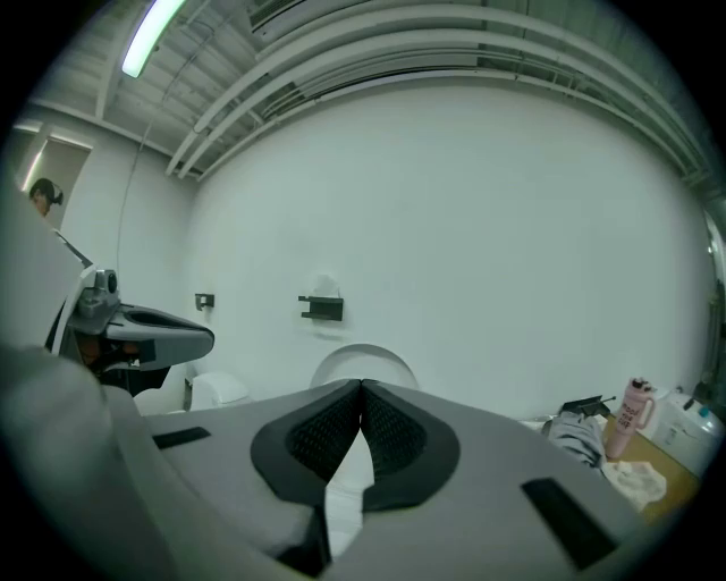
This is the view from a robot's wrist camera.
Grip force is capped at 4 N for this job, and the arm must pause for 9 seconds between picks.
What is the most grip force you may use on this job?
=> You may use at most 4 N of grip force.
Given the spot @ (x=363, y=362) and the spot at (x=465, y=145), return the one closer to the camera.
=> the spot @ (x=363, y=362)
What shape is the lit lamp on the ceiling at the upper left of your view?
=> It is a long, narrow bar.
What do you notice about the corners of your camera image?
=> They are black and vignetted
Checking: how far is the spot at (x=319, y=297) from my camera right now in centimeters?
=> approx. 65.1cm
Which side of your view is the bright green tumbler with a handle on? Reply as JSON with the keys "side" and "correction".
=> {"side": "right", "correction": "The tumbler with a handle is pink, not bright green."}
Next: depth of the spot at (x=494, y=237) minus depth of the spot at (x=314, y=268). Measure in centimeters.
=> approx. -24.5cm
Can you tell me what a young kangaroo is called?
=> A young kangaroo is called a joey.
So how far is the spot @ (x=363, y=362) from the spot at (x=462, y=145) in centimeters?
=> approx. 100.7cm
